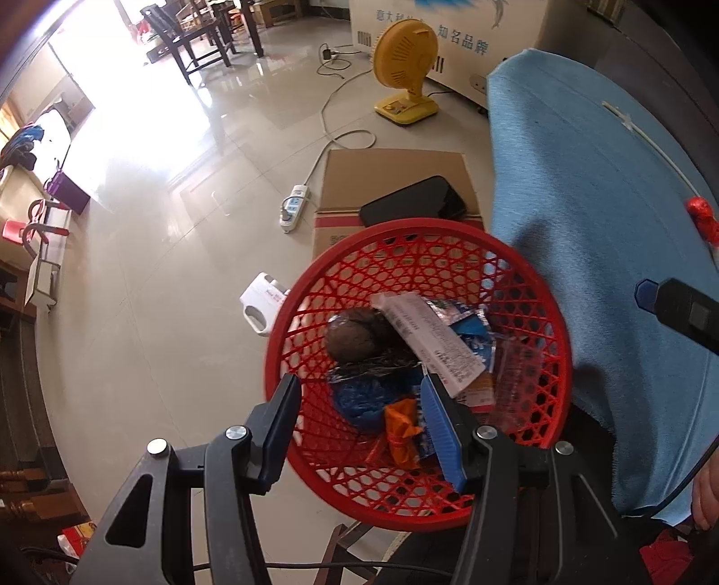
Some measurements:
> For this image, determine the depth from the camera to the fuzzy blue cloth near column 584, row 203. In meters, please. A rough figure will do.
0.15 m or so.
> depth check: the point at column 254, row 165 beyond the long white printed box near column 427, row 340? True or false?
true
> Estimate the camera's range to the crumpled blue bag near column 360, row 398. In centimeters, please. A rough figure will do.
23 cm from the camera.
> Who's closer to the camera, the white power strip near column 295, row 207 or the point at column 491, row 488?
The point at column 491, row 488 is closest.
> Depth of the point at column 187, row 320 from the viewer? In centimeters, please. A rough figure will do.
The depth is 77 cm.
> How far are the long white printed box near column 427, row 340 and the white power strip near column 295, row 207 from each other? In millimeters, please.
About 715 mm apart.
